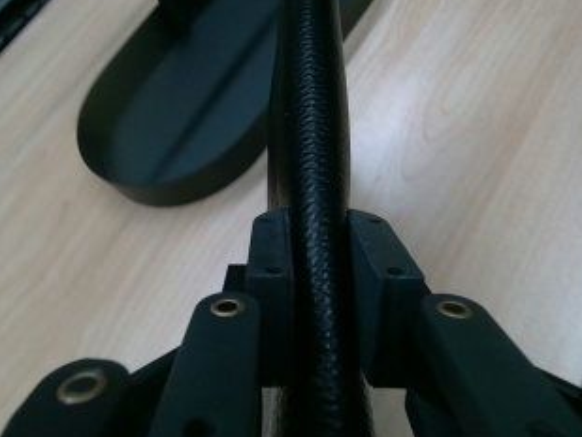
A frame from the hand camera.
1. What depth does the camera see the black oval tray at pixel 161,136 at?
Close to 313 mm.
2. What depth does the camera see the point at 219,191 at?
Close to 276 mm.
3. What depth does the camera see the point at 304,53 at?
Close to 133 mm.
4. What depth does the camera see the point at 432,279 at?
Close to 215 mm.
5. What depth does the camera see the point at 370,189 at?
Close to 247 mm.
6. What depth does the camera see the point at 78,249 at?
Close to 288 mm.
